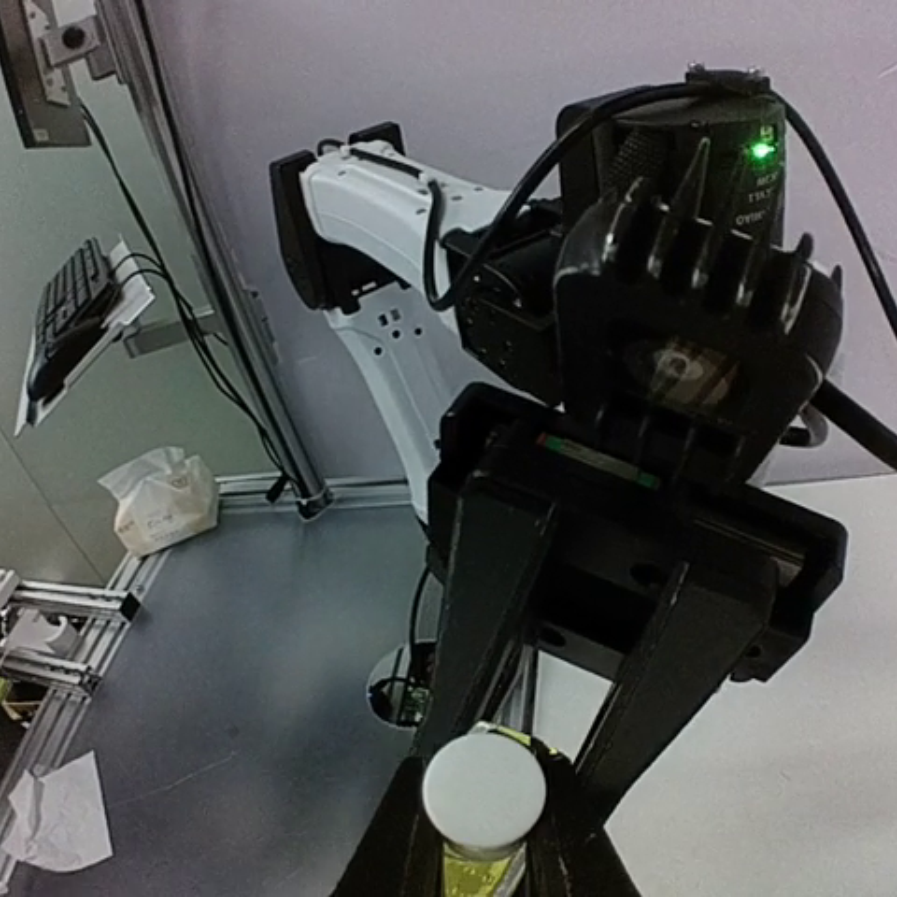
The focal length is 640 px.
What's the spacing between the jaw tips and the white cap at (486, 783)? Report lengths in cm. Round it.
2 centimetres
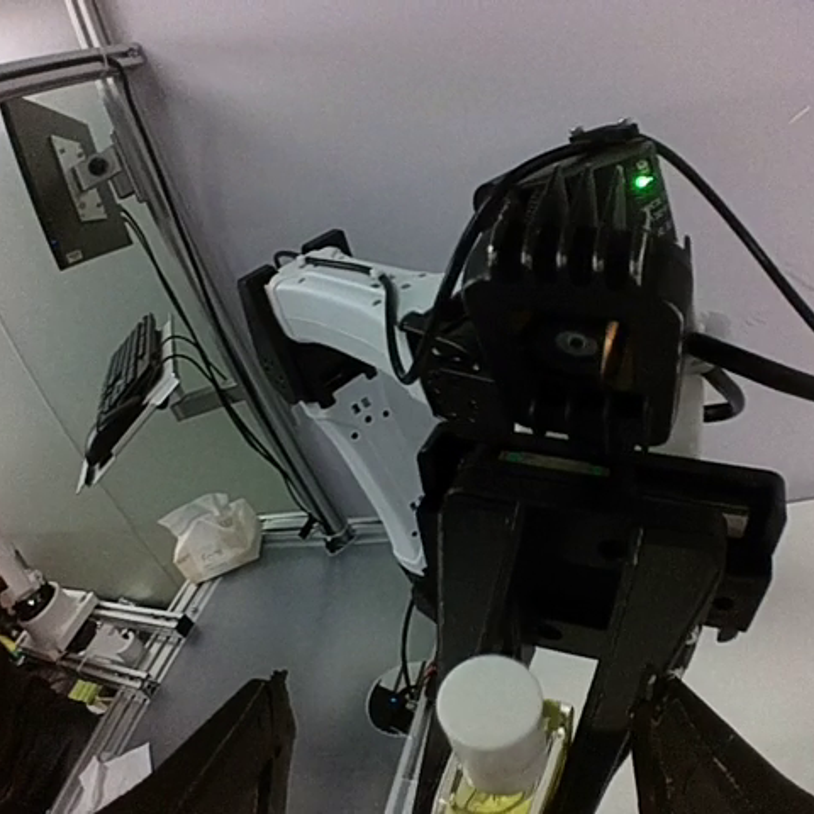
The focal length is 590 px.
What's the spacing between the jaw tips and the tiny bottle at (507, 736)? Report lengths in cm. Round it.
2 centimetres
